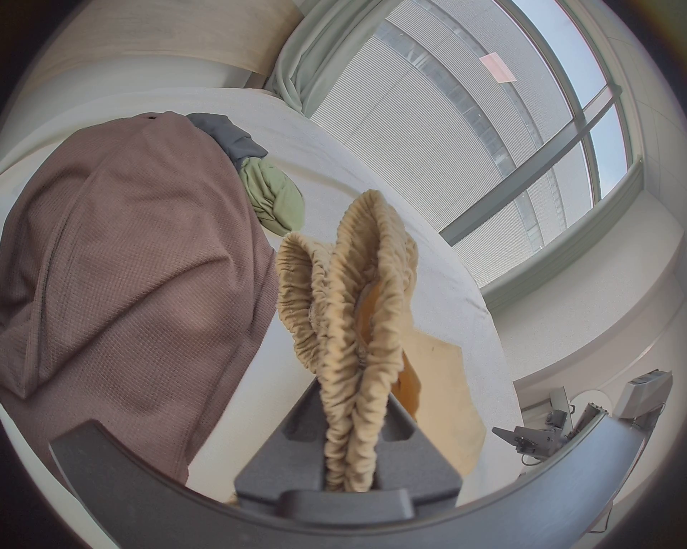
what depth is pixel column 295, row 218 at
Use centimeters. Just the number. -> 24.4
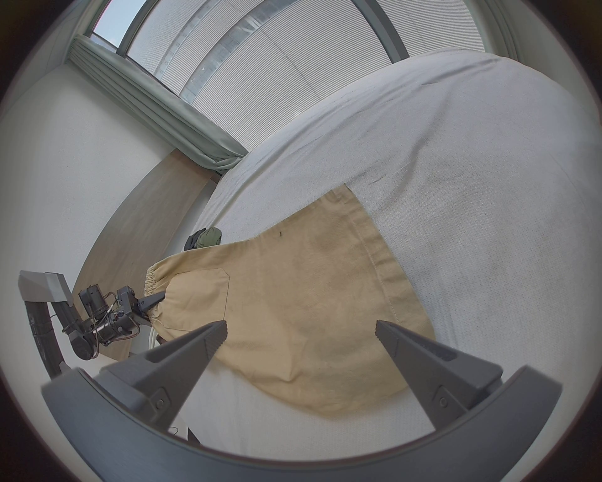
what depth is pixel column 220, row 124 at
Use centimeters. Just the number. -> 103.2
